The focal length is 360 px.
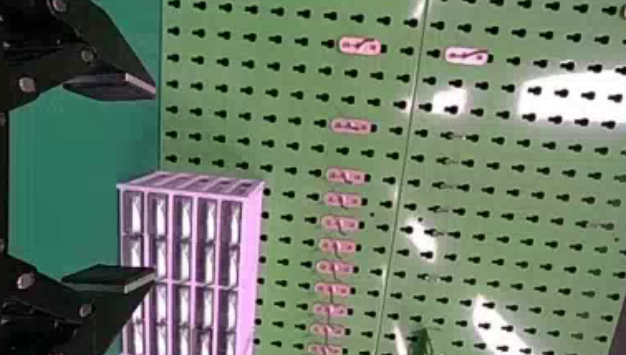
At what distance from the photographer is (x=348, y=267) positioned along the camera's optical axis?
759 mm

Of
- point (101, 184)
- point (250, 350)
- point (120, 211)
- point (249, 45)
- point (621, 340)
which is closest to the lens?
point (101, 184)

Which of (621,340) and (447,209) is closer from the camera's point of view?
(447,209)

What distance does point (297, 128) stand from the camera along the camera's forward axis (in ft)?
2.33

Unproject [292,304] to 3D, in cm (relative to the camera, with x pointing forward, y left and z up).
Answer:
(78.0, 4.6, -27.8)

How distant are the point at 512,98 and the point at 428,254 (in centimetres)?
35.5

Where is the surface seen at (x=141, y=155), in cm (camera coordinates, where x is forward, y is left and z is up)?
(65.8, 31.9, 4.2)

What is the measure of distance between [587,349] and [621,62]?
59.3cm

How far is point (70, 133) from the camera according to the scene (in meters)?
0.47

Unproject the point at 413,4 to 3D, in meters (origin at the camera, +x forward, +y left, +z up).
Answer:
(0.660, -0.184, 0.318)

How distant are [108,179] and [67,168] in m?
0.09

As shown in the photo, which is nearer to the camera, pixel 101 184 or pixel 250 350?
pixel 101 184

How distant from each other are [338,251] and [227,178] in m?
0.28

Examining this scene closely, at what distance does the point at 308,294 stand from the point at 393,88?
18.19 inches

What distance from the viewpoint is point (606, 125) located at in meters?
0.71

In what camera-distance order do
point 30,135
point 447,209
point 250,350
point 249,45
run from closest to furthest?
1. point 30,135
2. point 249,45
3. point 447,209
4. point 250,350

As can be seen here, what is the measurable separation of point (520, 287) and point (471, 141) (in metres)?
0.34

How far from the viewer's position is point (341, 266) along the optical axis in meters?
0.76

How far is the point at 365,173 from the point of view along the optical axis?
721 millimetres

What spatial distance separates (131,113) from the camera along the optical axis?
613 millimetres

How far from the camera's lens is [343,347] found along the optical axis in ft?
2.60

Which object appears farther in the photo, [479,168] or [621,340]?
[621,340]

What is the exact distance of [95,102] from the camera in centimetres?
51.6
